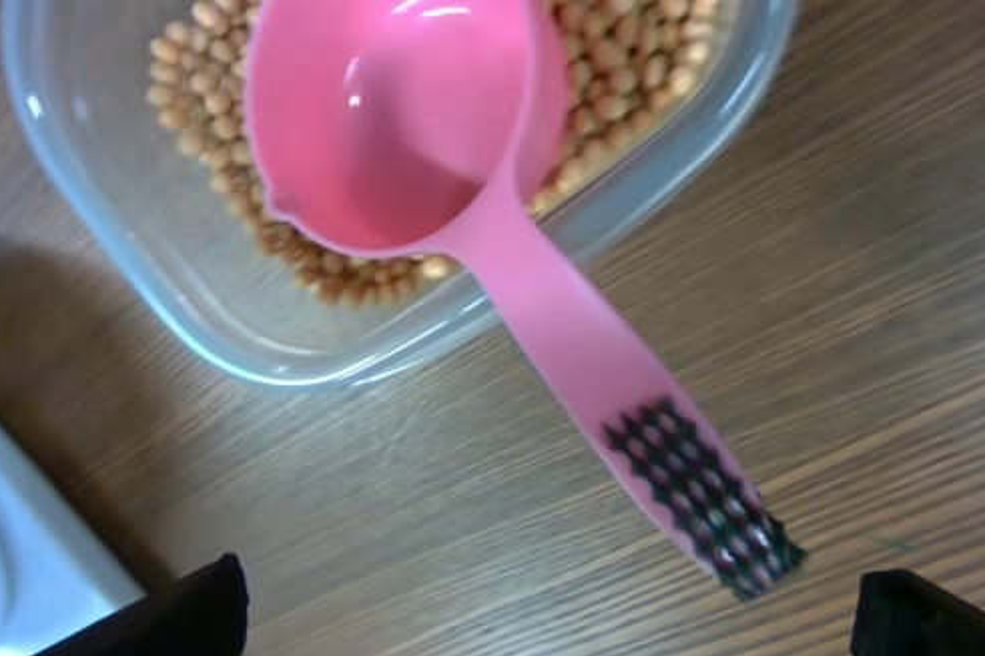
In the pointing direction, the distance still to close between the jaws and the pink plastic scoop is 11 centimetres.
The up/down offset of the pink plastic scoop from the tool axis, in the gripper's frame, is 7 centimetres up.
To face the bowl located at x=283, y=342 head-on, the hand should translate 7 centimetres to the left and 1 centimetre up.
The forward offset of the bowl from the gripper's fingertips along the approach axis is 7 centimetres.
Measured against the claw, the pink plastic scoop lies left.
